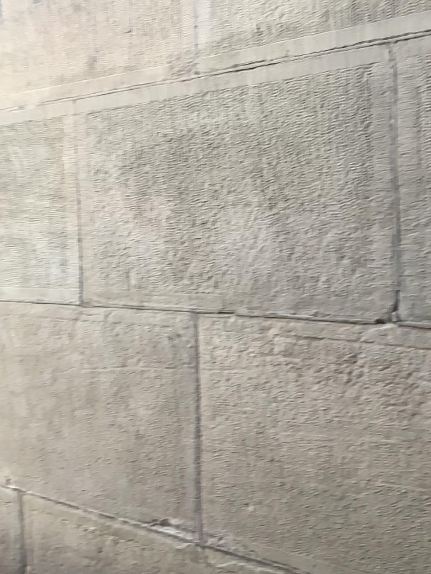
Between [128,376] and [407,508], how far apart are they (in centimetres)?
121

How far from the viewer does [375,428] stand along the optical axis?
2.27 m

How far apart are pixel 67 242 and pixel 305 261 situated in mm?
1165

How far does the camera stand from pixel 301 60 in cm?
230

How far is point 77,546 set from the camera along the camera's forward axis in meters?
3.14

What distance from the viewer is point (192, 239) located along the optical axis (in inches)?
104

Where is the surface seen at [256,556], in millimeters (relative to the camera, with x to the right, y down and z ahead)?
(152, 989, 2584)

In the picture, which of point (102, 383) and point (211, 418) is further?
point (102, 383)

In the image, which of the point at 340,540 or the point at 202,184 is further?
the point at 202,184

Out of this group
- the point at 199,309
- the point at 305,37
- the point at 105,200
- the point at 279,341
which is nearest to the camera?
the point at 305,37

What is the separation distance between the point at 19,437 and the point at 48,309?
67cm

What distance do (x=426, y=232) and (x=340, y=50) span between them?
0.67 meters

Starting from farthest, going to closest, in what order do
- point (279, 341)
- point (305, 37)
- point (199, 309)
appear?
1. point (199, 309)
2. point (279, 341)
3. point (305, 37)

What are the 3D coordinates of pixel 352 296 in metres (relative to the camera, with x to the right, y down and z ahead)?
(0.46, 0.03, 2.28)

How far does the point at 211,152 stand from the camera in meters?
2.54

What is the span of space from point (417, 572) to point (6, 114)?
2538 millimetres

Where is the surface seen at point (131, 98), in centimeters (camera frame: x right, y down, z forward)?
(-34, -77, 274)

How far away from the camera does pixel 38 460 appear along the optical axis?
3.25 metres

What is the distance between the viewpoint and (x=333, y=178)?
89.4 inches

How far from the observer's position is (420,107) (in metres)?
2.09

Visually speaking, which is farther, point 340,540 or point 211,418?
point 211,418

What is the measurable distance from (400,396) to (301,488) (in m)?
0.52

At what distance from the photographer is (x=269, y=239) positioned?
95.9 inches
